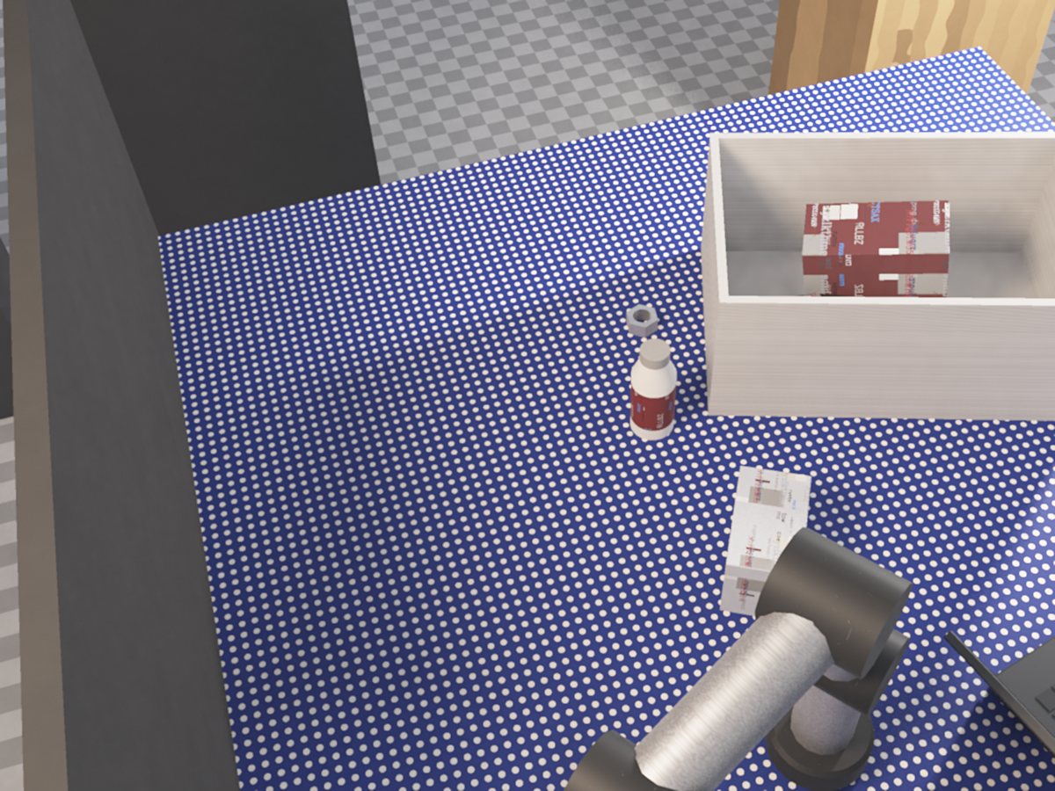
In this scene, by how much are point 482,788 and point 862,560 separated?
1.468ft

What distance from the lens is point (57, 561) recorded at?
64.9 centimetres

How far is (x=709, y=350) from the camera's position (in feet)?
4.231

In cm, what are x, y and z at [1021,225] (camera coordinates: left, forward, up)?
(-56.5, 138.4, 19.5)

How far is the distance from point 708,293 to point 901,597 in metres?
0.639

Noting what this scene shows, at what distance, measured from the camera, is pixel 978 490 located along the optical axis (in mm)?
1205

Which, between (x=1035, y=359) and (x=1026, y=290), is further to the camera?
(x=1026, y=290)

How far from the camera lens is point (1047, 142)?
1.295m

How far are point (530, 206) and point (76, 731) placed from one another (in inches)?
40.45

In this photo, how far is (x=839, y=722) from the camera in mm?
955

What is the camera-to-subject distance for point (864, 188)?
1.358 metres

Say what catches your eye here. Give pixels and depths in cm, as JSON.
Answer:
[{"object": "bottle", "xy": [653, 391], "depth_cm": 120.8}, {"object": "box", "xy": [760, 532], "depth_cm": 109.2}]

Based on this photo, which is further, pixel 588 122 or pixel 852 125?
pixel 588 122

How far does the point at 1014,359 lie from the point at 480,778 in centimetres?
65.3

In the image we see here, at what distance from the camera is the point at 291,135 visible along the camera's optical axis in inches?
88.02

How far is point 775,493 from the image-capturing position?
1118mm

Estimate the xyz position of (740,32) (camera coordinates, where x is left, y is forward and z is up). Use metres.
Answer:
(-0.546, 3.094, 0.928)

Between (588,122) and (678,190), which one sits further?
(588,122)
